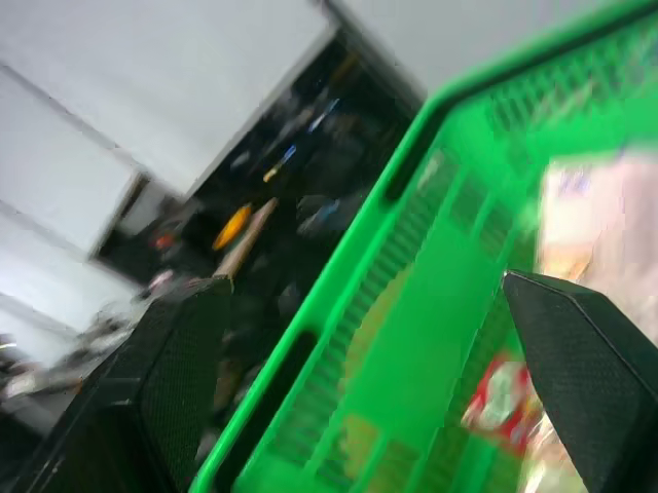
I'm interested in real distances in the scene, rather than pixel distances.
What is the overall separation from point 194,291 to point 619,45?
28.6 cm

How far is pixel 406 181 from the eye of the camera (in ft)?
1.001

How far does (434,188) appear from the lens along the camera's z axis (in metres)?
0.318

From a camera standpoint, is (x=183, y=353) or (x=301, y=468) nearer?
(x=183, y=353)

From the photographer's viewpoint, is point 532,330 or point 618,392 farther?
point 532,330

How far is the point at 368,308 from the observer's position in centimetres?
28.0

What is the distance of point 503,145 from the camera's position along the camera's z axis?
339 mm

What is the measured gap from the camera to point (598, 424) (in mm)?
68

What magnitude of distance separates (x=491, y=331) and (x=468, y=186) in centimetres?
12.0

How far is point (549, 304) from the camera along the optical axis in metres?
0.084

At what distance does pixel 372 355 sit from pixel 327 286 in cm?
5.9

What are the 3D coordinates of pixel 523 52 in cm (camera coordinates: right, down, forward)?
(14.0, -14.1, 28.7)

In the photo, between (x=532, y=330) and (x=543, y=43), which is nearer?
(x=532, y=330)

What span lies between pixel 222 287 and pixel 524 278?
73 millimetres

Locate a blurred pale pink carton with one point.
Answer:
(591, 220)

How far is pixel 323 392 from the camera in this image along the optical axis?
0.831 ft

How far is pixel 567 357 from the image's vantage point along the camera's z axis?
76 millimetres

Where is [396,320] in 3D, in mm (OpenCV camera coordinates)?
(48, 52, 289)
